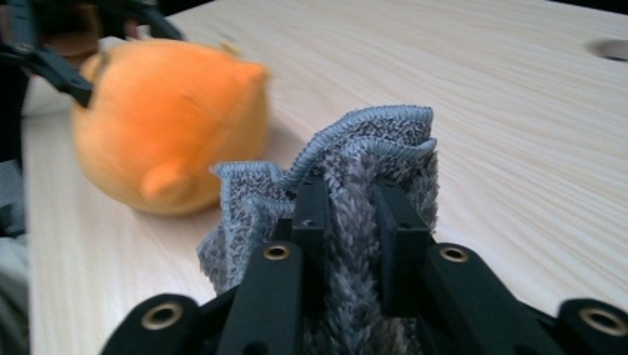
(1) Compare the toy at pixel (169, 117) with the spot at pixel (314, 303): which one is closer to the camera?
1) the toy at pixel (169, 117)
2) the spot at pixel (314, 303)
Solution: 2
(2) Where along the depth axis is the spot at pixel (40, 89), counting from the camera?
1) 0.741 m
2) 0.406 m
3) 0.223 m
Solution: 2
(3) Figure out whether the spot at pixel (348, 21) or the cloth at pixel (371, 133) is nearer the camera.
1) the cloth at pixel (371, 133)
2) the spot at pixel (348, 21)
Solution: 1
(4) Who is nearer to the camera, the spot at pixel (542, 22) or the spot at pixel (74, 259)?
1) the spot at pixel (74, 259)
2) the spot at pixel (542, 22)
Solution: 1
